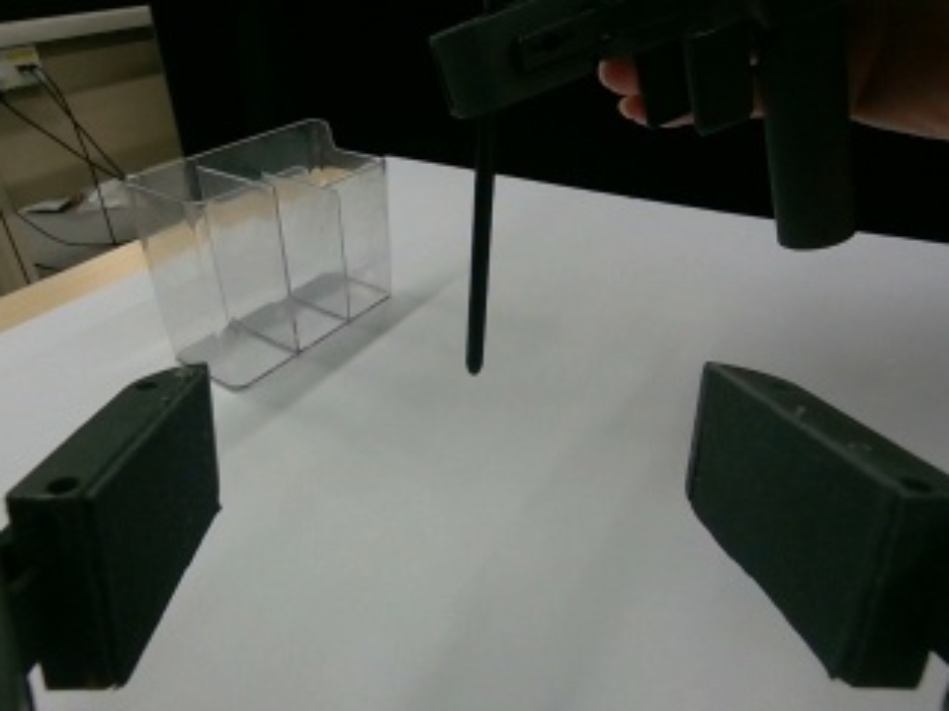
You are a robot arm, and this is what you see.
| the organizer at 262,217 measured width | 132 mm |
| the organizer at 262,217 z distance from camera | 299 mm |
